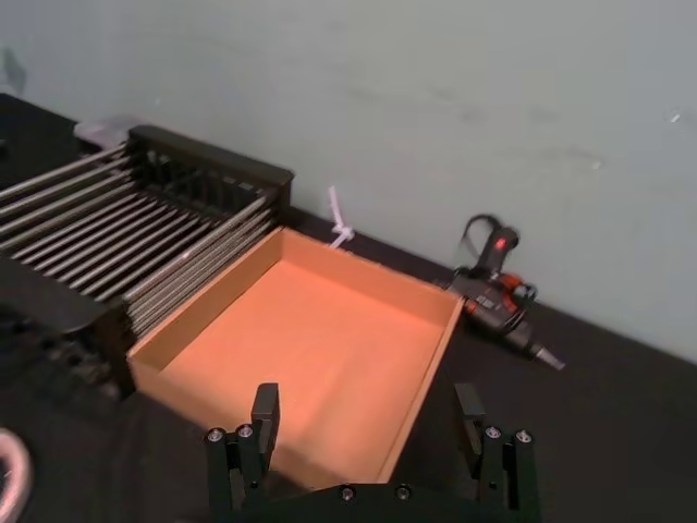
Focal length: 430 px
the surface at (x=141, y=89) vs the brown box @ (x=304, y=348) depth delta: 216 mm
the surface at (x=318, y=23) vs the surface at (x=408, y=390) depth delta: 77 mm
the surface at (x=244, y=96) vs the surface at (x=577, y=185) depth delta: 115 mm
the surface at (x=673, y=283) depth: 414 mm
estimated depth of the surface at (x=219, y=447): 148 mm
